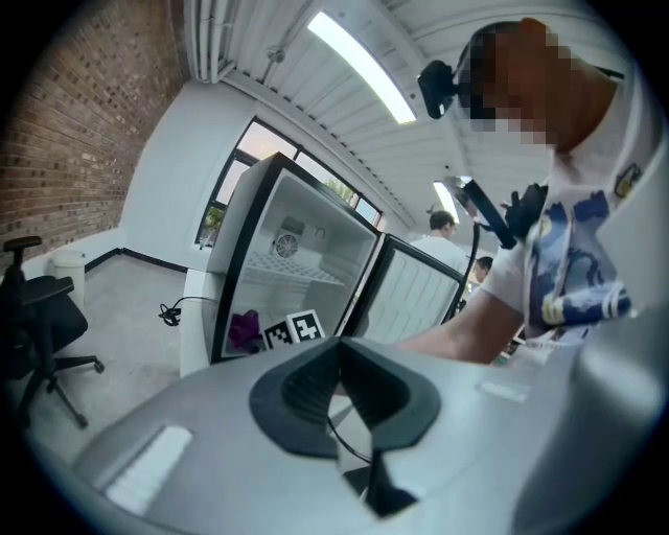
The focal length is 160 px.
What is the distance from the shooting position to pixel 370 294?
0.452 metres

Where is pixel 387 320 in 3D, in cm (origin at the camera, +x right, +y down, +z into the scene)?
(16.5, 19.0, 48.2)

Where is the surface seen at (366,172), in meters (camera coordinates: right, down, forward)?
(0.542, -1.614, 2.620)

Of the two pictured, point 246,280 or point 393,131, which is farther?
point 393,131

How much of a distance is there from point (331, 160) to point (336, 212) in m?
2.544

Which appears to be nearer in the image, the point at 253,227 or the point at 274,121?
the point at 253,227

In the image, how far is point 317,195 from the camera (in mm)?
282

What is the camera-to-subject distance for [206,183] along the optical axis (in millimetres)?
1525

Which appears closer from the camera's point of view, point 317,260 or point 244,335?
point 244,335

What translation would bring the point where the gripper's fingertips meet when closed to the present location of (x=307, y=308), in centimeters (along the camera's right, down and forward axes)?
(-11.8, 12.8, 48.2)

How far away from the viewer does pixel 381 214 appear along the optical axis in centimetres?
369.8

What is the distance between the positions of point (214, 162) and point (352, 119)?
1800mm

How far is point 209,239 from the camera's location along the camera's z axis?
5.999 feet

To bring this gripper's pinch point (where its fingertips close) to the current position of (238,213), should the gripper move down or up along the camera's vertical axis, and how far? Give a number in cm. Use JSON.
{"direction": "up", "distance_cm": 14.4}

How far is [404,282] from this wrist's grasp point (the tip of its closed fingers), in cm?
41.5

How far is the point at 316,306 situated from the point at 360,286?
0.631 ft

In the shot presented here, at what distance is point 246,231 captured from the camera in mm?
227

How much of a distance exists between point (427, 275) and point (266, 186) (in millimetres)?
508

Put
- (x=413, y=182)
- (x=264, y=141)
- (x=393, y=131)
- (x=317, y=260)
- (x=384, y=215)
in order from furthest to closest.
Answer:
(x=384, y=215) > (x=413, y=182) > (x=264, y=141) > (x=393, y=131) > (x=317, y=260)

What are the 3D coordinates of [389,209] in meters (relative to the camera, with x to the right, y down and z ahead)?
(1.237, -1.228, 3.496)

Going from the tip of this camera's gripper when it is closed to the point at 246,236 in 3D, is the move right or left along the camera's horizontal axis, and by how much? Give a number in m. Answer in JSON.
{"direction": "left", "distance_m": 0.150}

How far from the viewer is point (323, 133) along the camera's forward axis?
1.947 m

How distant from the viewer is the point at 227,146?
4.883ft

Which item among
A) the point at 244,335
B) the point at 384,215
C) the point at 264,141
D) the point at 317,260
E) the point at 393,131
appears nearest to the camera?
the point at 244,335

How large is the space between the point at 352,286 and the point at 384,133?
210.9cm

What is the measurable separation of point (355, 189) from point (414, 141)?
5.300 ft

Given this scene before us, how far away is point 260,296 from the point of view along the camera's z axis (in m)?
0.498
